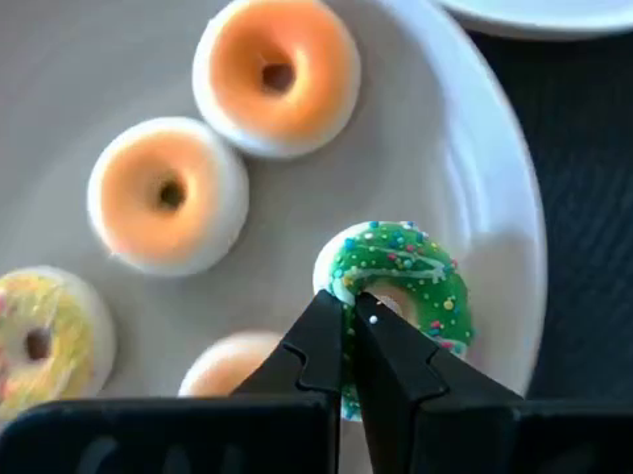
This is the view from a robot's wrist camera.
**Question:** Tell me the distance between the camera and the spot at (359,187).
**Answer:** 13.4 cm

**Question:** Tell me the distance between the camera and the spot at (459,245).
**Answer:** 12.2 cm

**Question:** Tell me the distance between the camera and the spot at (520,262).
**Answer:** 11.2 cm

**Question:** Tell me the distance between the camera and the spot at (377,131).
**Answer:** 13.2 cm

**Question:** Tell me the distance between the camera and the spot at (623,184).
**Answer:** 13.4 cm

